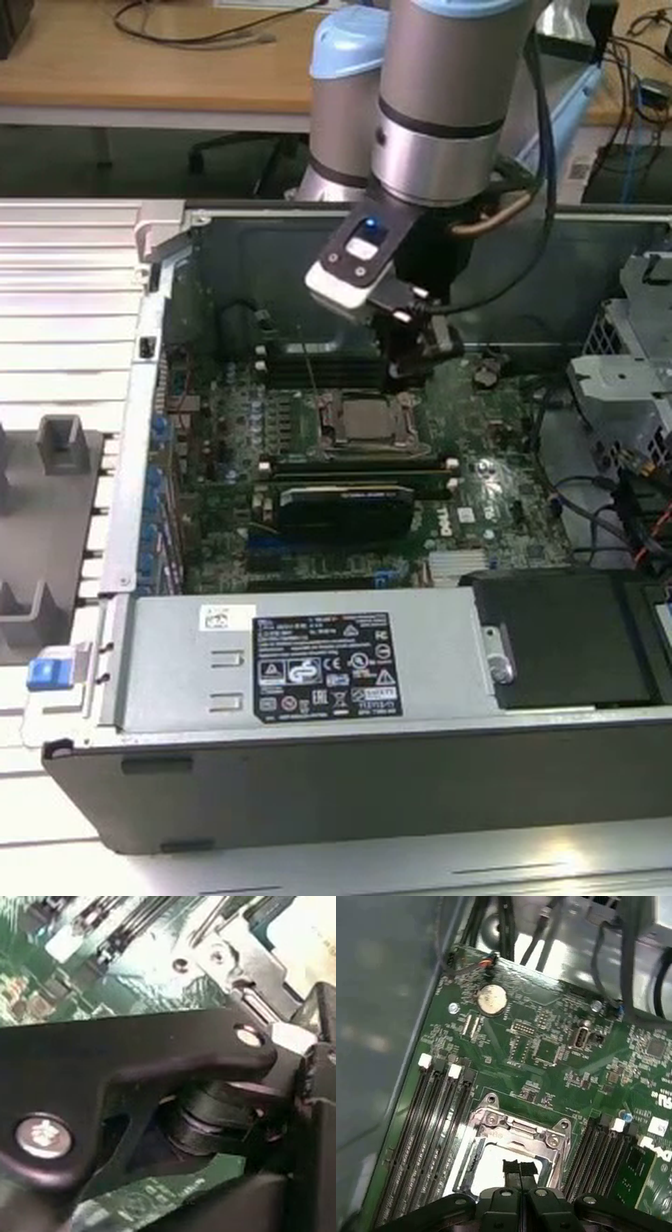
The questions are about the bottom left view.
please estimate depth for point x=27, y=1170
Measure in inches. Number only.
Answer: 2.7
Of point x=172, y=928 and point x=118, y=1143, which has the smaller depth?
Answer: point x=118, y=1143
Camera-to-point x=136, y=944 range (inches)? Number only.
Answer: 7.7
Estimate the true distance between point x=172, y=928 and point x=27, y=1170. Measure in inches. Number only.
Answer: 5.3
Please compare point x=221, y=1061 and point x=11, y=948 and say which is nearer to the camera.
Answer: point x=221, y=1061
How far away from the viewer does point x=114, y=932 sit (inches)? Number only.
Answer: 7.5
